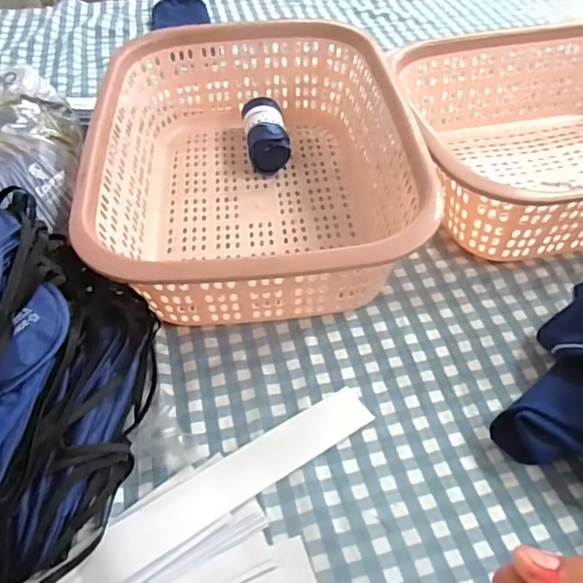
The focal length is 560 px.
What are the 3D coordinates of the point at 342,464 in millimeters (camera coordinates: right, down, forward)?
(36, 121, 392)

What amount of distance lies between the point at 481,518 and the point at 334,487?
0.098 metres

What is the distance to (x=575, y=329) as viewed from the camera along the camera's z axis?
42.7cm

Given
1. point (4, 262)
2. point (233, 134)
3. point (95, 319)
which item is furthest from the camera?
point (233, 134)

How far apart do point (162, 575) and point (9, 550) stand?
0.089 metres

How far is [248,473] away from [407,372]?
147mm

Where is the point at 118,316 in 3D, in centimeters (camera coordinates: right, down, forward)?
(-12.3, 1.7, 39.7)

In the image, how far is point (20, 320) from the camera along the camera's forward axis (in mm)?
336

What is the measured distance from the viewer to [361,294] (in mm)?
448

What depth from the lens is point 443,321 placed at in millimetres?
477

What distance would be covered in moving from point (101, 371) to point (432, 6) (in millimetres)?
830

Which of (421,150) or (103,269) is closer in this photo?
(103,269)

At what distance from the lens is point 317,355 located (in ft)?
1.489

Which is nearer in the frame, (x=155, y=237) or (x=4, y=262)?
(x=4, y=262)

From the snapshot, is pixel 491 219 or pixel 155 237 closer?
pixel 491 219

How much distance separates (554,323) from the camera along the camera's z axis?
448 millimetres

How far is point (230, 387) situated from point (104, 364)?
0.347 feet

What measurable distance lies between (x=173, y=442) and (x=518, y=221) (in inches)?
12.67

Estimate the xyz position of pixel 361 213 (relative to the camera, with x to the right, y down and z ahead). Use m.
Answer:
(0.069, -0.077, 0.556)

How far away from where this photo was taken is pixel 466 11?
897 millimetres

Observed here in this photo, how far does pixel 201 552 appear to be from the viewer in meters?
0.351

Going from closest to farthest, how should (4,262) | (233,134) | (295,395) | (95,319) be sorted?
(4,262) < (95,319) < (295,395) < (233,134)

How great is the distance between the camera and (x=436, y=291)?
0.501 meters
